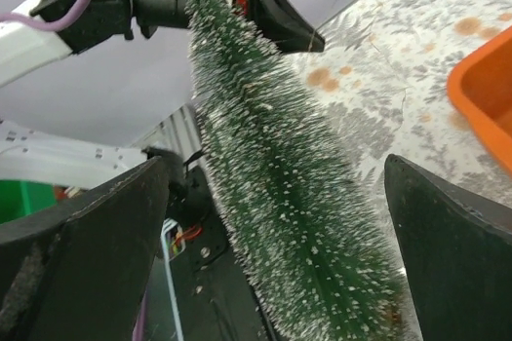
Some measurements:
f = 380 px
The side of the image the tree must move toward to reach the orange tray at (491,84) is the right.
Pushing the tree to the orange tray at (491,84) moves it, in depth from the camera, farther
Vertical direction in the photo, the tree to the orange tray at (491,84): up.
